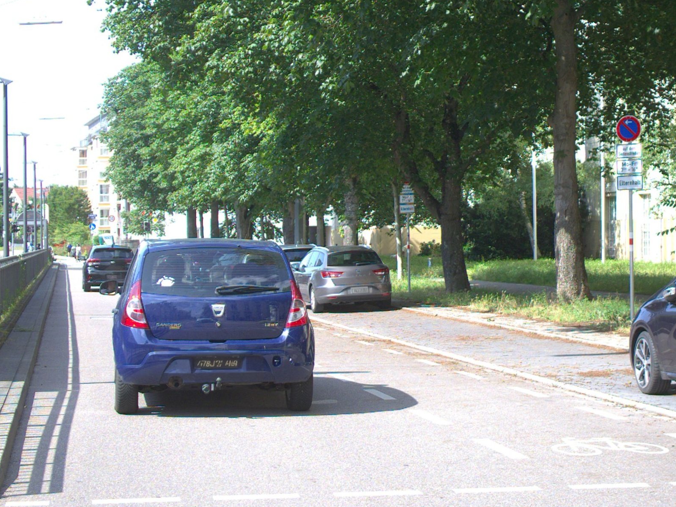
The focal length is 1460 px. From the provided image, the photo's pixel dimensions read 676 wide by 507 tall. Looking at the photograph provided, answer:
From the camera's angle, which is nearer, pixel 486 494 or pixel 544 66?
pixel 486 494

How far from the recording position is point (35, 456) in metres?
9.91

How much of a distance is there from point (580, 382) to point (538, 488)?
22.5 ft

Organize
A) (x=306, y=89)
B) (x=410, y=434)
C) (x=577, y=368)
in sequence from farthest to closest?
(x=306, y=89), (x=577, y=368), (x=410, y=434)

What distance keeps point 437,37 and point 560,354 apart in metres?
8.71

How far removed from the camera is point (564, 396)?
557 inches

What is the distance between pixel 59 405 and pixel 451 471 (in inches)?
199

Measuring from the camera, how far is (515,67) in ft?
102

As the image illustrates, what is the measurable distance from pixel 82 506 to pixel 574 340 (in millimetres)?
14163

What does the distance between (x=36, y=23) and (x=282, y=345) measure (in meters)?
34.9

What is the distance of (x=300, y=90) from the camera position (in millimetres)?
30976

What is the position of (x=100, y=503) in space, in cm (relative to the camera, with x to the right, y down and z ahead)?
(-133, 139, 820)

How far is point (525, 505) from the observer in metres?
8.23

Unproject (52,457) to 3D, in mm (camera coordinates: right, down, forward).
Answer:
(-1914, 1362, 9797)

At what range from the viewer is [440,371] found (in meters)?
17.0

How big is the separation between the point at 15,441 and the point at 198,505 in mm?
2281

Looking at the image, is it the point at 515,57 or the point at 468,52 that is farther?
the point at 515,57

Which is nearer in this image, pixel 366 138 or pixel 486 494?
pixel 486 494

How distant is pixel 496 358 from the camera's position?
1872cm

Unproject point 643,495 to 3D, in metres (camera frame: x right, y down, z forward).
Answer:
(1.79, 1.41, 8.52)

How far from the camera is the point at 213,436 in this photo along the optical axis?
36.1ft

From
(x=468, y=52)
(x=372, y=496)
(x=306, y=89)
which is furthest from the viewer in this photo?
(x=306, y=89)

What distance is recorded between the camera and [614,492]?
8.58 meters
